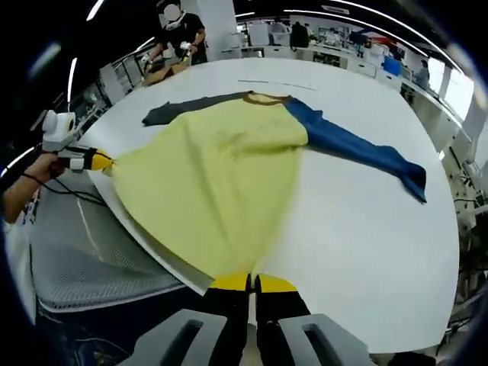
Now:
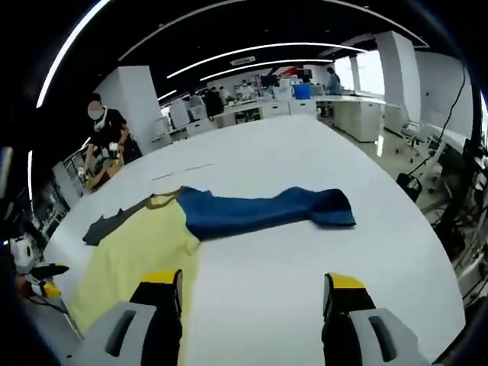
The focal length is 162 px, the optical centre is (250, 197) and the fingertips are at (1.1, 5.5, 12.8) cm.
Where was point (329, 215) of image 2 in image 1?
[413, 184]
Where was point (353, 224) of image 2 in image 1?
[424, 201]
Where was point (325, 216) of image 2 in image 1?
[410, 183]
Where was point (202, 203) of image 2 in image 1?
[313, 118]
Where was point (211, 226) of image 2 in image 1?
[324, 141]
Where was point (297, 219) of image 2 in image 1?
[392, 172]
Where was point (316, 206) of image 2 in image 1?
[406, 171]
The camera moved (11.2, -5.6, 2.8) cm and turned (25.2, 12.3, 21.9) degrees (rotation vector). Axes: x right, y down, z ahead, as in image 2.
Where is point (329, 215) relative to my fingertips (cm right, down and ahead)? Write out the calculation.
In image 1: (413, 184)
Lens distortion: too large to triangulate
Estimated depth ≈ 20.6 cm
Right of the camera ≈ 11.1 cm
Down from the camera ≈ 2.5 cm
Offset = (right, down, depth) - fingertips = (11.1, 2.5, 20.6) - (1.1, 5.5, 12.8) = (10.0, -3.0, 7.8) cm
Between the fingers? no
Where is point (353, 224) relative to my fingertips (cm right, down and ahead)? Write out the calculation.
In image 1: (424, 201)
Lens distortion: too large to triangulate
Estimated depth ≈ 18.3 cm
Right of the camera ≈ 13.8 cm
Down from the camera ≈ 3.6 cm
Offset = (right, down, depth) - fingertips = (13.8, 3.6, 18.3) - (1.1, 5.5, 12.8) = (12.7, -1.9, 5.5) cm
Between the fingers? no
